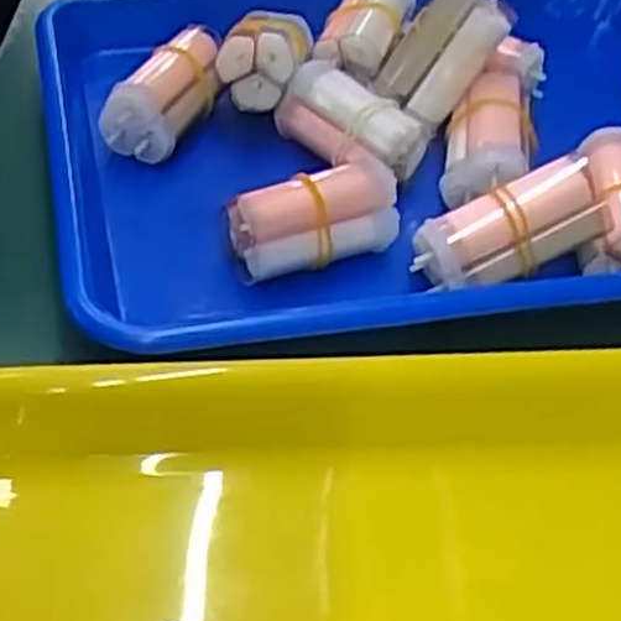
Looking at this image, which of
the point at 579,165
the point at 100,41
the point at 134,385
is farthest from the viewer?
the point at 100,41

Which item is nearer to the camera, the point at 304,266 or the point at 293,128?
the point at 304,266

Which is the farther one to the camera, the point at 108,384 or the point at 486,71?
the point at 486,71

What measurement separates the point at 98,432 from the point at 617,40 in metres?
0.390

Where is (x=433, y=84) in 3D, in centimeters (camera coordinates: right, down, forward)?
(5.2, -9.8, 42.4)

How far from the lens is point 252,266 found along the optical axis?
0.361 metres

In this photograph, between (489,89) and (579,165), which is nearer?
(579,165)

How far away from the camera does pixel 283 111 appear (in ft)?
1.373

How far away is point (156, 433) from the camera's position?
0.309 metres

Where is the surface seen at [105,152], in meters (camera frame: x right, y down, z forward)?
(-0.094, -0.072, 0.421)

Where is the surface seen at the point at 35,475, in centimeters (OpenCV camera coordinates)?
(-9.2, 5.5, 29.8)

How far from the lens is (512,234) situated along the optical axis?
0.357m

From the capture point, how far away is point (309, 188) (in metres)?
0.361

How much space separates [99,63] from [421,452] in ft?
0.927

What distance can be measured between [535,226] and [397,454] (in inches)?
3.96

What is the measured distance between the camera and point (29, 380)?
29.5 centimetres

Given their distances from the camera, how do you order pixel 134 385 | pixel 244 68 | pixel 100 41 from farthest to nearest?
1. pixel 100 41
2. pixel 244 68
3. pixel 134 385

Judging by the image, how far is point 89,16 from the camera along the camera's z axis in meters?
0.481

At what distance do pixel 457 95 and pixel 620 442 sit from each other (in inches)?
6.87

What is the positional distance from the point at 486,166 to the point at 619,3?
0.196 meters

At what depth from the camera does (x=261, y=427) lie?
1.046 feet

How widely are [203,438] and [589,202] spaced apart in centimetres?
16.8

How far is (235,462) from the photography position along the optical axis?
1.055 ft
